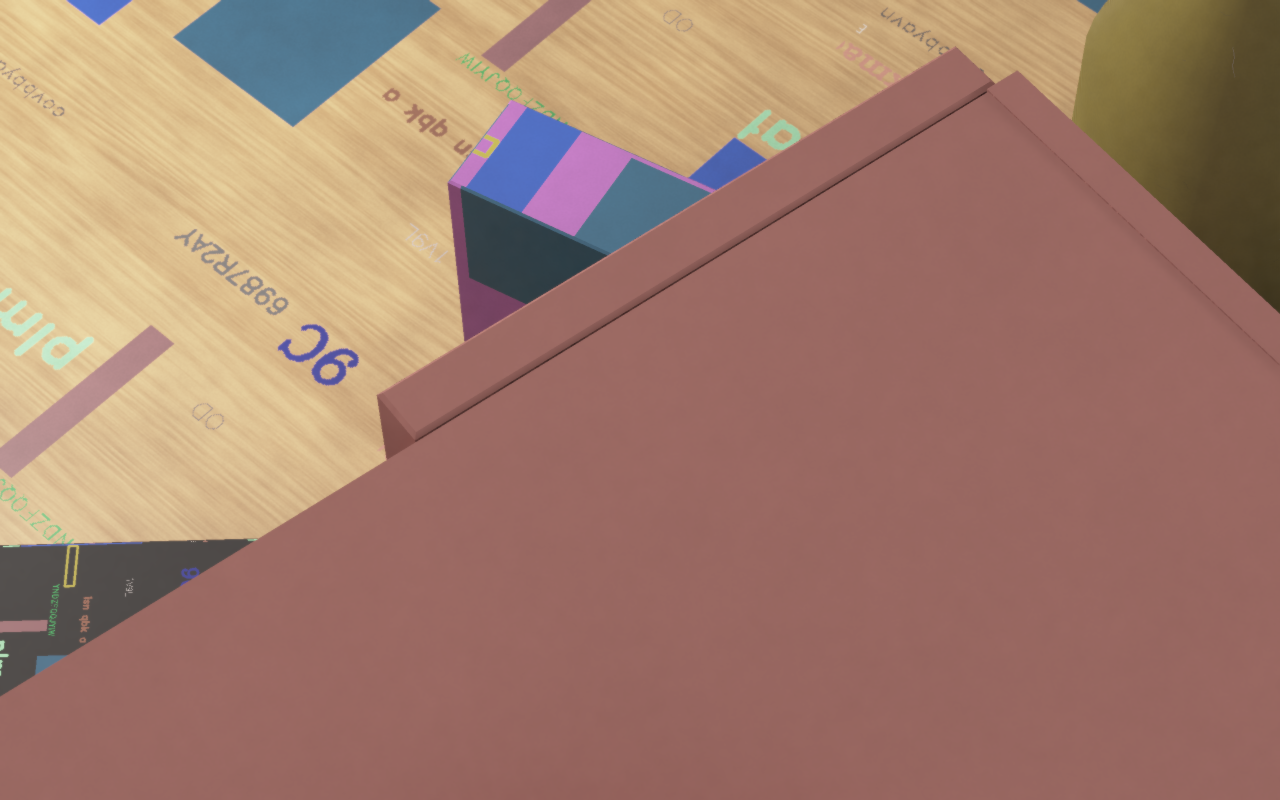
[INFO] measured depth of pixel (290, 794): 0.548 m
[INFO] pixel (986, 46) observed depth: 1.199 m
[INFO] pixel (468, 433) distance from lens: 0.593 m
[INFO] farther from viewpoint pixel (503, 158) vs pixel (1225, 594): pixel (503, 158)
